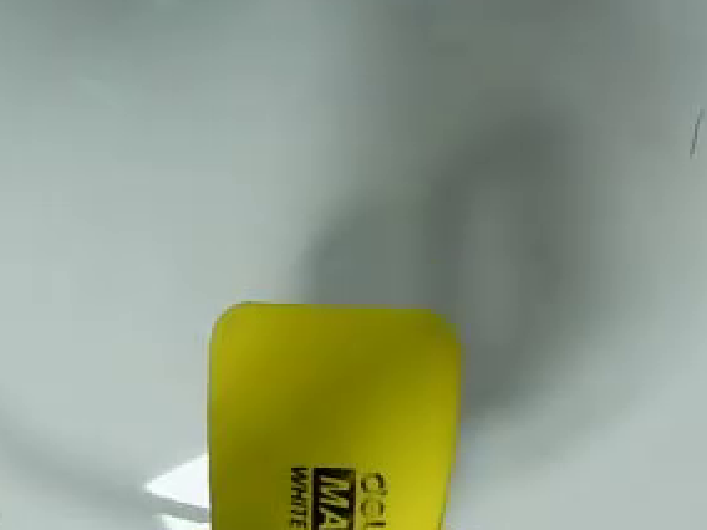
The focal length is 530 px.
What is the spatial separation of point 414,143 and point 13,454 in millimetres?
192

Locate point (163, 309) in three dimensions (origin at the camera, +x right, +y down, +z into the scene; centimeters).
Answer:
(-6.5, 1.5, 17.0)

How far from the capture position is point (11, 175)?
0.173 meters

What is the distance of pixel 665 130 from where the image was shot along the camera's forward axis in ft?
0.581

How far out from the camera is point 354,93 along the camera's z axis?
0.577ft

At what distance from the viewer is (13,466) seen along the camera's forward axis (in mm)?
165

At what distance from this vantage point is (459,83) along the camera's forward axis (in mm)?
177

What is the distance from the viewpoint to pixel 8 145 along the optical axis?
174 millimetres

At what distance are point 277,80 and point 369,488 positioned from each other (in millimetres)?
139

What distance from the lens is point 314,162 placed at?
174 mm

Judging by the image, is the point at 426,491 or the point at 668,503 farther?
the point at 668,503

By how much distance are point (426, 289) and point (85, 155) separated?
0.132 m

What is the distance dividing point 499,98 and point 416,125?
0.033 metres

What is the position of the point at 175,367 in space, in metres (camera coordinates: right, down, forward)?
(-0.060, 0.034, 0.169)

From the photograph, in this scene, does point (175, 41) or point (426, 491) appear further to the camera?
point (175, 41)

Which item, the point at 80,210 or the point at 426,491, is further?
the point at 80,210

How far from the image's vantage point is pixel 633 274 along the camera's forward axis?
17.3cm

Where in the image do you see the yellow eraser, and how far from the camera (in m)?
(332,528), 0.093 m
